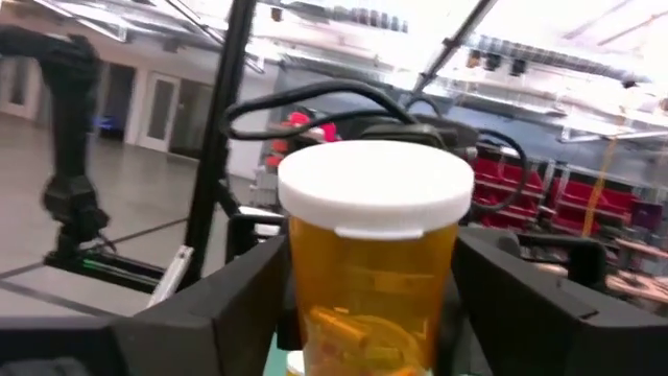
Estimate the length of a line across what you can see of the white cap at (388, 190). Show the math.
Actual size ≈ 4.5 cm
Opposite edges: (279, 190), (472, 190)
Size in the image = 472 − 279 = 193 px
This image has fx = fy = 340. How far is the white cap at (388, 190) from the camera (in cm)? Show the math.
Distance = focal length × actual size / size in the image = 340 × 4.5 / 193 = 7.9 cm
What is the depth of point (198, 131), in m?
5.010
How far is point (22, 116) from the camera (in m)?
4.761
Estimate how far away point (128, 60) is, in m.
4.850
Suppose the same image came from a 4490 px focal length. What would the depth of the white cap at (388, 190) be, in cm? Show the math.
Distance = focal length × actual size / size in the image = 4490 × 4.5 / 193 = 104.7 cm
